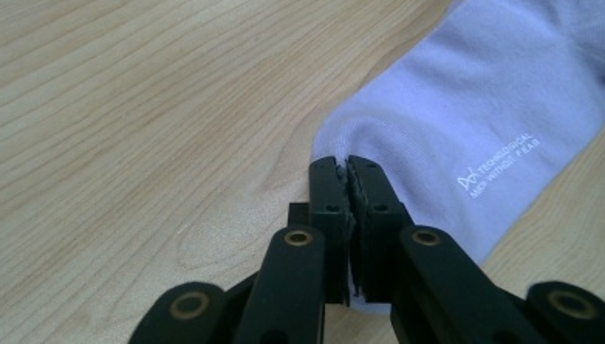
* **further back: the point at 187,177 or the point at 355,158:** The point at 187,177.
* **camera range to the point at 574,67:** 14.7 centimeters.
* **nearer the camera, the point at 339,6 or the sock at 472,126:** The sock at 472,126.
* **deeper object, the point at 341,115 vs the point at 409,10:** The point at 409,10.
* **line length the sock at 472,126 to the point at 341,115:** 6.2 centimeters.
* **the point at 67,209 depth estimate:** 12.9 centimeters.
* **the point at 67,209–the point at 574,67 distance:** 22.1 centimeters.
